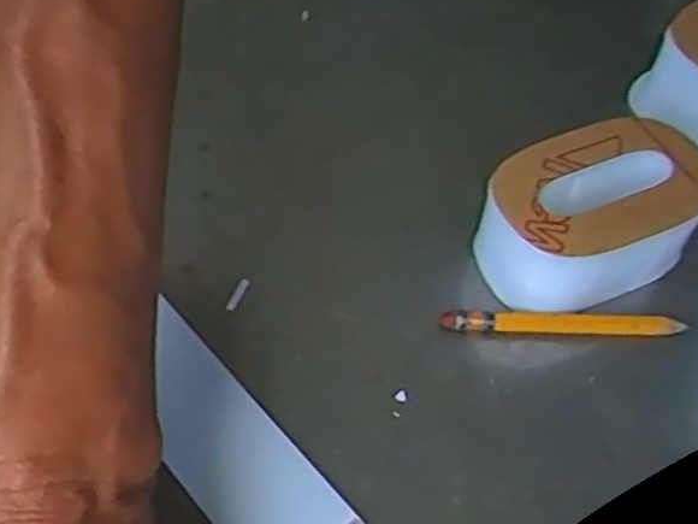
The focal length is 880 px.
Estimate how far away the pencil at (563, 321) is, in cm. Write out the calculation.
Opposite edges: (439, 320), (687, 326)
True span across the view ~ 9.5 cm
Apparent span = sqrt((687 - 439)**2 + (326 - 320)**2) = 248 px
Depth = focal length * true span / apparent span = 880 * 9.5 / 248 = 33.7 cm
